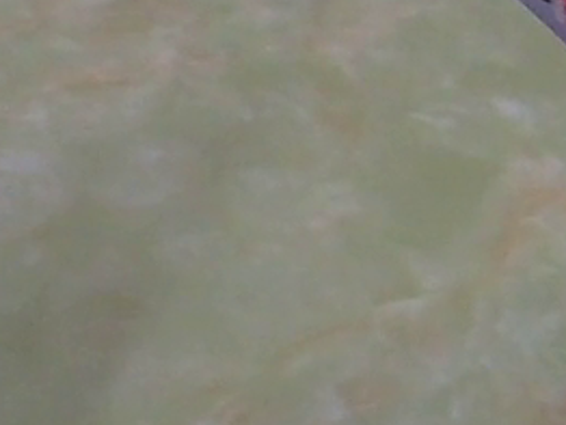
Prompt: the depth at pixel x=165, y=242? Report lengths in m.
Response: 0.226

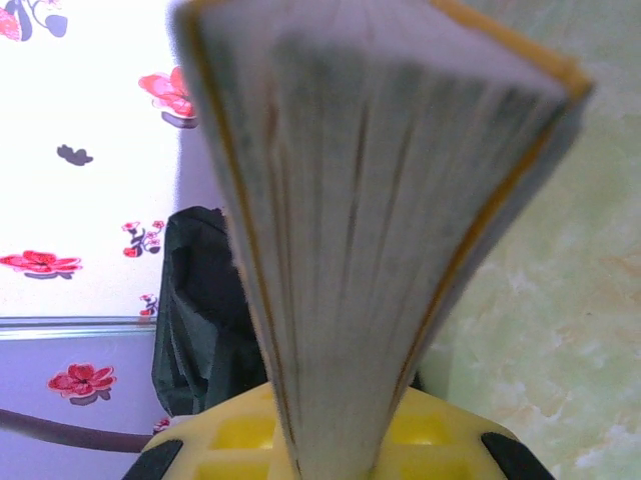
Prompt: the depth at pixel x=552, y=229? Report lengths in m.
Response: 0.235

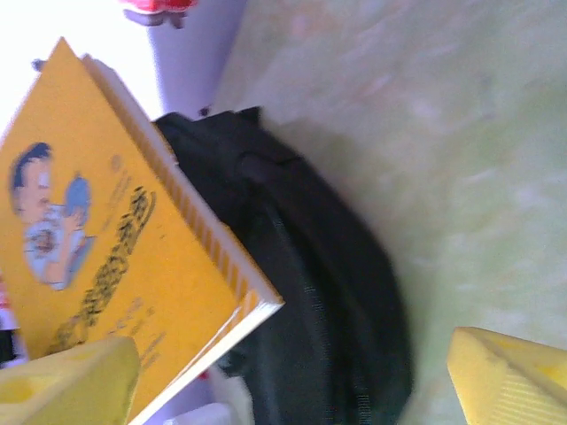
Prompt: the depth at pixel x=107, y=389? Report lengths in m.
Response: 0.080

